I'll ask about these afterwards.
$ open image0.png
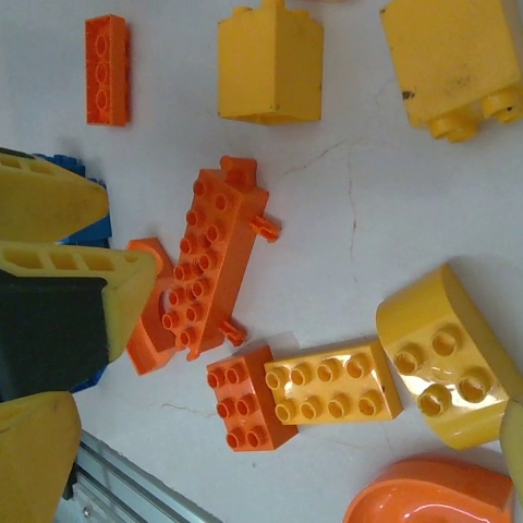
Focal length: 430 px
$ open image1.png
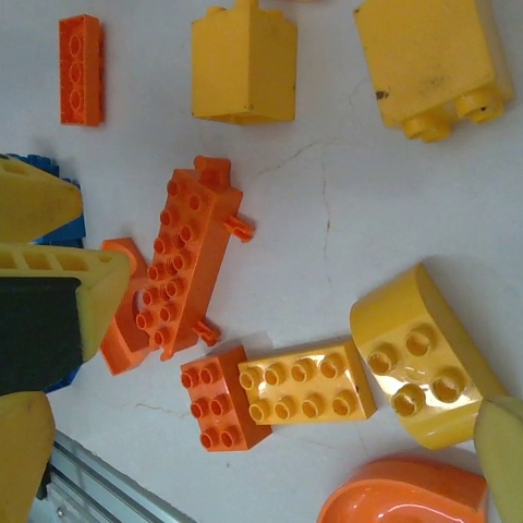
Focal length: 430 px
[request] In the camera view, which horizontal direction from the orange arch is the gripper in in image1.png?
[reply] Left
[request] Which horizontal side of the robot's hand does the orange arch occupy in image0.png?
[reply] Right
